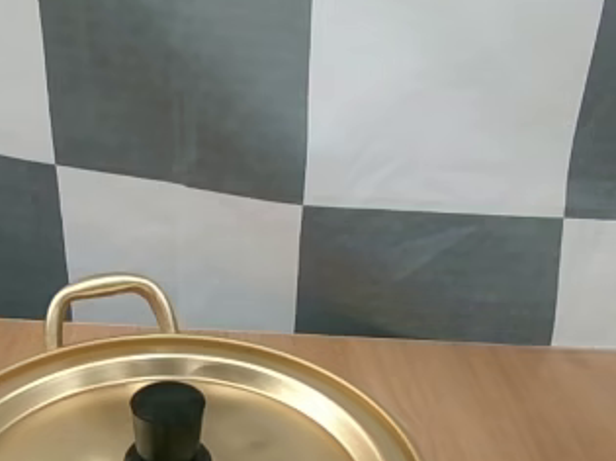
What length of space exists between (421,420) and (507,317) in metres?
0.116

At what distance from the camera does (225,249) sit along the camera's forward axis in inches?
18.57

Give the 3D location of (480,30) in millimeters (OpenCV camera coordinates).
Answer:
(94, -109, 444)

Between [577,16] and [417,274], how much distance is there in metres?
0.166

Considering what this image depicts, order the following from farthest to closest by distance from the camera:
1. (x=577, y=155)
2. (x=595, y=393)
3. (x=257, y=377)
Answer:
(x=577, y=155) → (x=595, y=393) → (x=257, y=377)

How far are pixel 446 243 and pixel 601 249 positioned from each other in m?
0.093

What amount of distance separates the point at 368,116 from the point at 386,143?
0.019m

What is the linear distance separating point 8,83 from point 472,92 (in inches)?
10.78

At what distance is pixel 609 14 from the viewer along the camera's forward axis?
445mm

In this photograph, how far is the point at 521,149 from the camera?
1.513 feet

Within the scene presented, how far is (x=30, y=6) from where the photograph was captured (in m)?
0.439

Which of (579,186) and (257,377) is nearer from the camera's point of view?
(257,377)

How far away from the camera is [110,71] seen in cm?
44.7

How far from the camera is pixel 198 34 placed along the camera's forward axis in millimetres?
438

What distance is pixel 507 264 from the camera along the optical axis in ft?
1.554

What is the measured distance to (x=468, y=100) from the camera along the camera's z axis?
1.486ft

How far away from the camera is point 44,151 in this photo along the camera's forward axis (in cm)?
47.0

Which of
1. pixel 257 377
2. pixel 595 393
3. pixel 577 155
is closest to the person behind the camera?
pixel 257 377

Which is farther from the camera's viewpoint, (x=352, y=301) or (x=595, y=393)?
(x=352, y=301)

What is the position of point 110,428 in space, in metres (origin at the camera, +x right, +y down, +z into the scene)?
(-0.072, 0.072, 0.266)

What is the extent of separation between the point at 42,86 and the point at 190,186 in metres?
0.107

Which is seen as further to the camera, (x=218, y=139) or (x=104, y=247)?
(x=104, y=247)

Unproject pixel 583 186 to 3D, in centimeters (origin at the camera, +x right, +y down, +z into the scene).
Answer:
(16.0, -2.4, 46.8)
